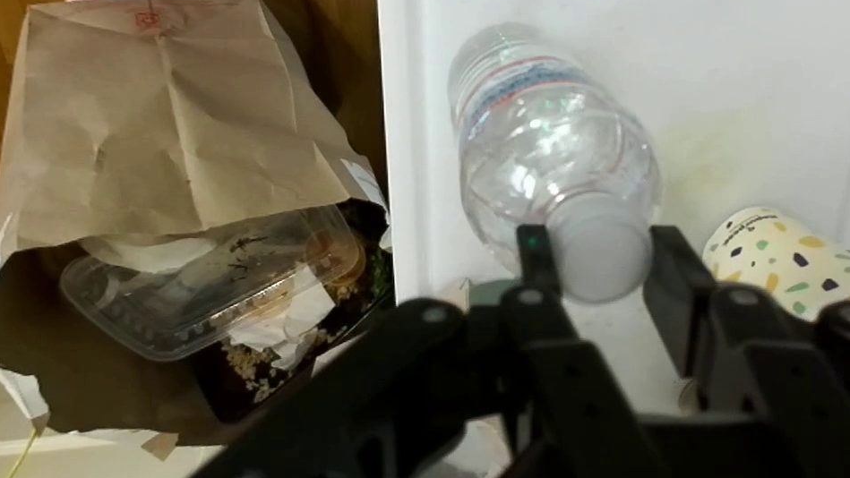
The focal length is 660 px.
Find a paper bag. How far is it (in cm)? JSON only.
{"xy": [174, 140], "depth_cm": 51.1}
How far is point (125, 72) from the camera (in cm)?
56.5
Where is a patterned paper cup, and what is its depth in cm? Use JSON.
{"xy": [763, 251], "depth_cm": 34.0}
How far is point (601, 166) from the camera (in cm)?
18.1
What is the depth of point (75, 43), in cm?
60.8
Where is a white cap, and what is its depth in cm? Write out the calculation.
Location: (600, 236)
Endpoints: (589, 193), (615, 299)
Span in pixels = sqrt((615 - 589)^2 + (299 - 193)^2) = 109 px
Physical span: about 2.7 cm
Distance from the camera = focal length * physical span / span in pixels = 660 * 2.7 / 109 = 16.3 cm
